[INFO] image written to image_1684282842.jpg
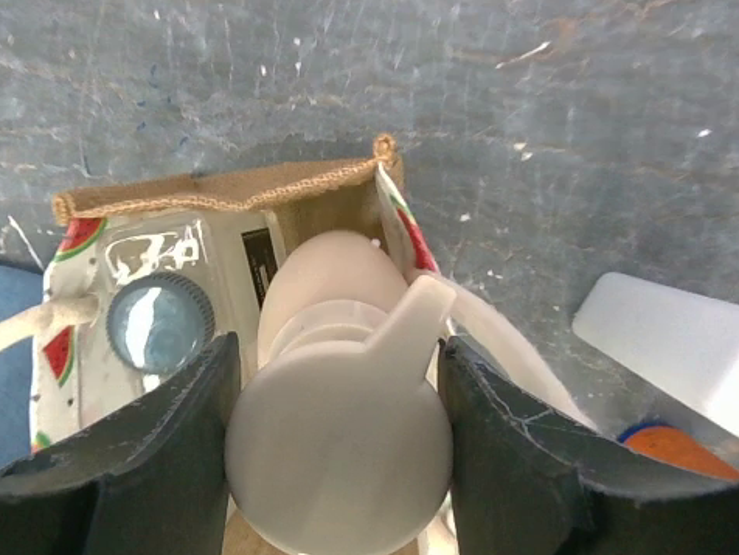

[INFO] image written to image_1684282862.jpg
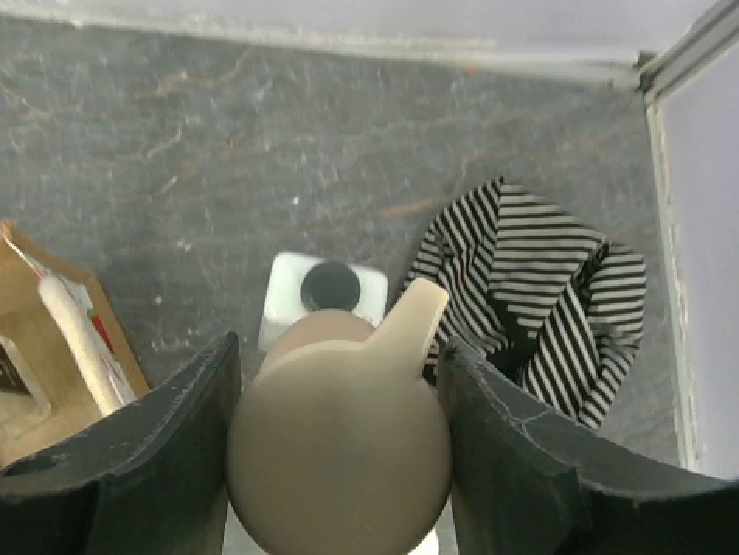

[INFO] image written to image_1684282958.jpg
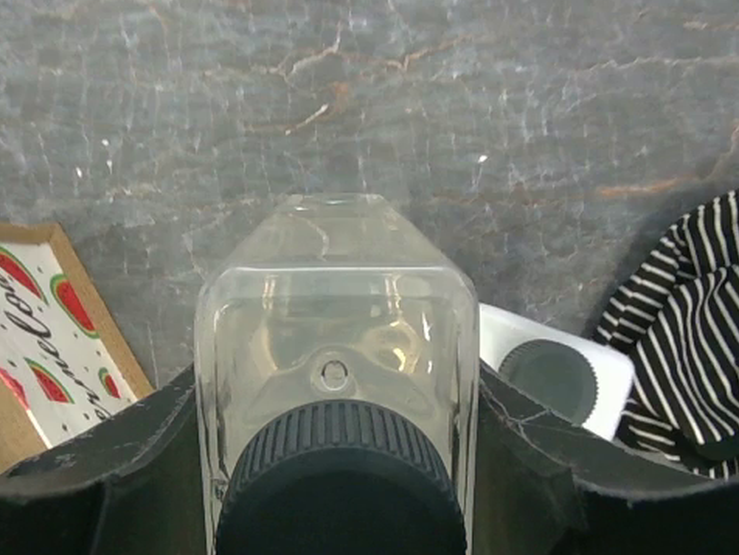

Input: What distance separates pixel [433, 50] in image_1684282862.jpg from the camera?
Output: 623 millimeters
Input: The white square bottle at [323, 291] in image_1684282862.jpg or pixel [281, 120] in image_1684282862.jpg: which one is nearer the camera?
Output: the white square bottle at [323, 291] in image_1684282862.jpg
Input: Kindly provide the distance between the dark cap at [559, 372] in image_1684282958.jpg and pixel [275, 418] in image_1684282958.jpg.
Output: 161 millimeters
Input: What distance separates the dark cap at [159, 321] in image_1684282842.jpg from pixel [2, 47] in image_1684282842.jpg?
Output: 275 millimeters
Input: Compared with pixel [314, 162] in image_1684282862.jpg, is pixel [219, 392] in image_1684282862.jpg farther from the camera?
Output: no
